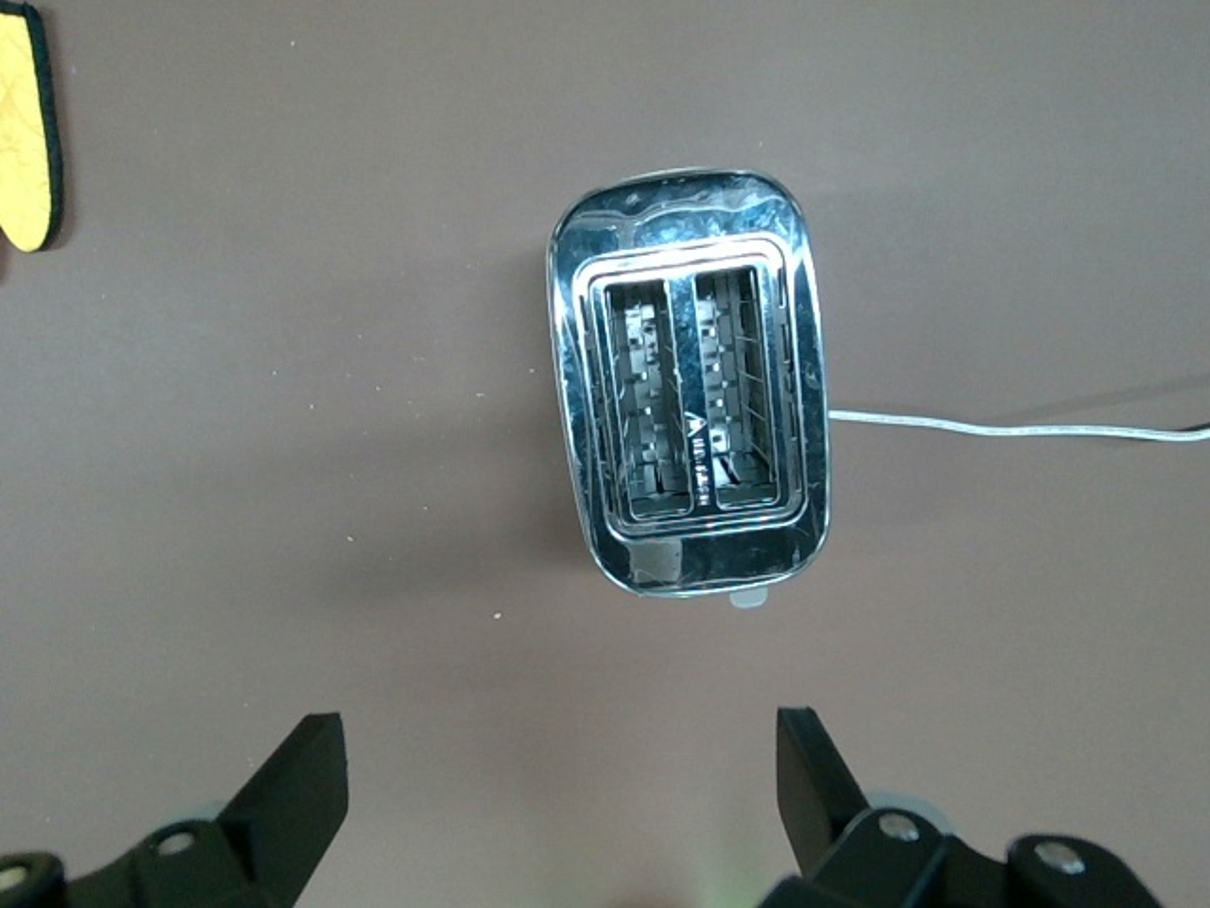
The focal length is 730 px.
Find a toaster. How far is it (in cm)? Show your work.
Location: (692, 379)
Edges: (668, 172), (715, 591)
Size in pixels = sqrt((715 - 668)^2 + (591 - 172)^2) = 422 px
Physical size ≈ 24.4 cm
Distance from the camera = focal length * physical size / size in pixels = 730 * 24.4 / 422 = 42.2 cm
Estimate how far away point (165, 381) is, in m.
0.62
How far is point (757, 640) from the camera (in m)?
0.64
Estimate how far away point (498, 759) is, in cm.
67.1
